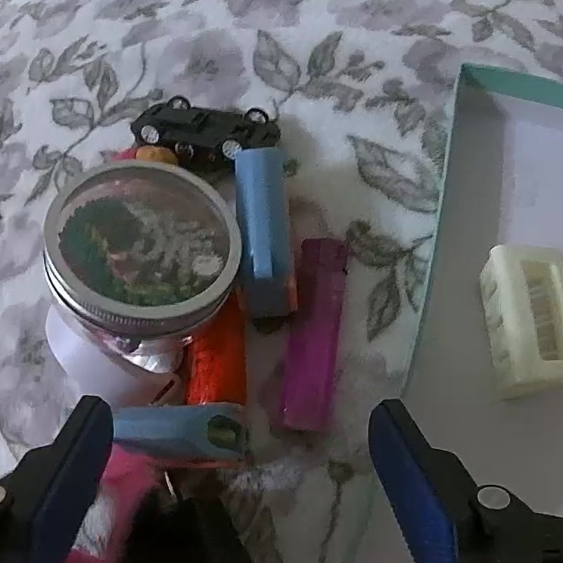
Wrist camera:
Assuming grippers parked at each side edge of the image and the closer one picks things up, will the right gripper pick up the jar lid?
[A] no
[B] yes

A

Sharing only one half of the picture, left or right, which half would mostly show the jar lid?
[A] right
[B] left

B

